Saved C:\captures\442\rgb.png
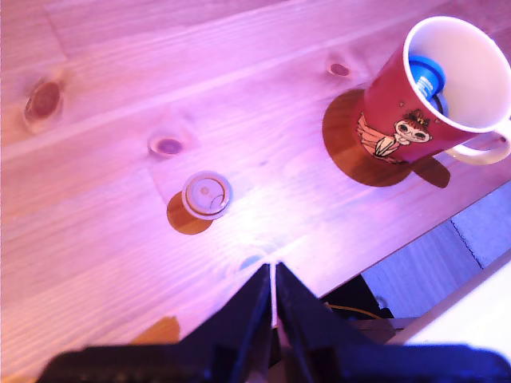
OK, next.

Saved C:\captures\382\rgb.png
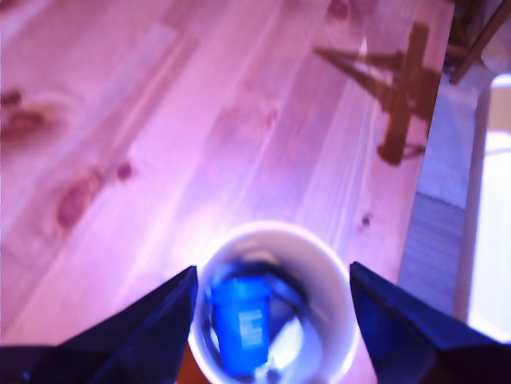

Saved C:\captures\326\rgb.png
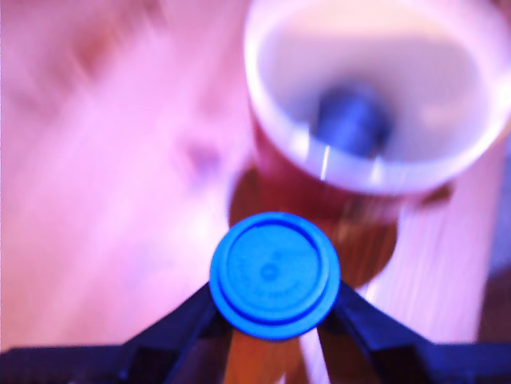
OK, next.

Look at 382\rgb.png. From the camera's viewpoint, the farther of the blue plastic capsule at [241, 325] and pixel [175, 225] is pixel [175, 225].
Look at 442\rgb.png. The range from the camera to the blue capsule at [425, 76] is 249 millimeters.
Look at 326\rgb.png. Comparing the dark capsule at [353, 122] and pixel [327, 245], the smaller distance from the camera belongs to pixel [327, 245].
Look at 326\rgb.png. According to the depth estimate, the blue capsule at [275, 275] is 88 millimeters from the camera.
